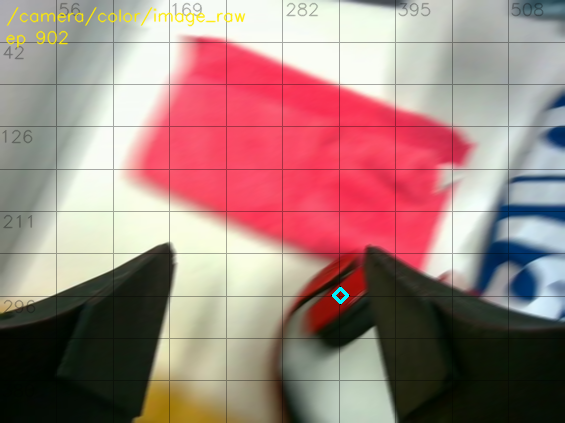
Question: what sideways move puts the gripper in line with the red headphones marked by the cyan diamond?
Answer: 49 millimetres right.

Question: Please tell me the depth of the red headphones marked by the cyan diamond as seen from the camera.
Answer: 266 millimetres, roughly.

